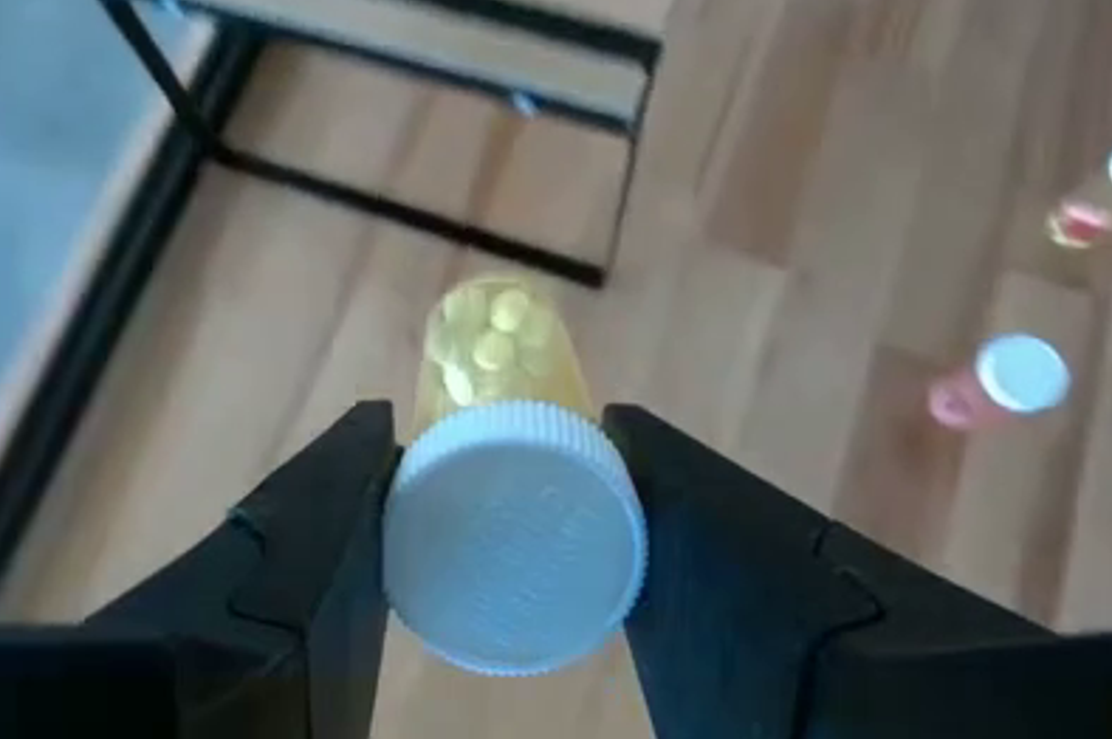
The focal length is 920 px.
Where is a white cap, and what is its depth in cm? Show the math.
Pixel: (515, 511)
Edge pixels: (515, 401), (515, 672)
Apparent span = 672 - 401 = 271 px
Real span: about 2.6 cm
Depth = focal length * real span / apparent span = 920 * 2.6 / 271 = 8.8 cm
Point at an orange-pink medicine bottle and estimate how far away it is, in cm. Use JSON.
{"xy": [1008, 382], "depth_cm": 32.0}
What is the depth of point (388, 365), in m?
0.409
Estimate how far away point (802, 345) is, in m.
0.391
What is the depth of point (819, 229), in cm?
40.7
